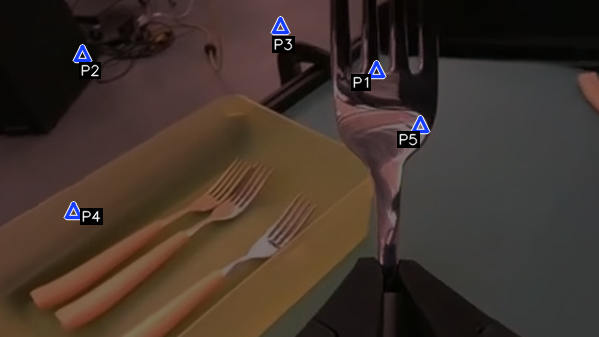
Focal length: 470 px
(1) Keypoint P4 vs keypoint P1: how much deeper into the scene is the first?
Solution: Approximately 0.28 metres
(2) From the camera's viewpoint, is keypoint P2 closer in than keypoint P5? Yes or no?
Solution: No
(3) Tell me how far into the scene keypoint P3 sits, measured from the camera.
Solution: Approximately 2.86 metres
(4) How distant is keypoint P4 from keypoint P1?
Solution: Approximately 0.35 metres
